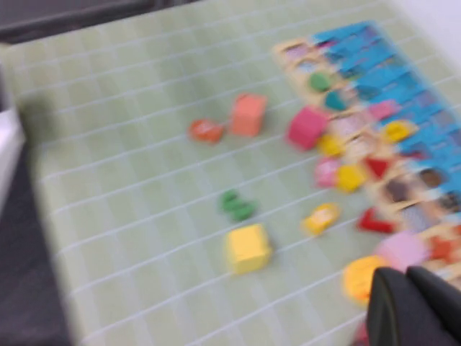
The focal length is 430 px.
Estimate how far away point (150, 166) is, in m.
0.516
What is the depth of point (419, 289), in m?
0.099
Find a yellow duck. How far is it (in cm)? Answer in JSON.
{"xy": [360, 277], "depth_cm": 44.8}
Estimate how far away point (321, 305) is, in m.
0.441
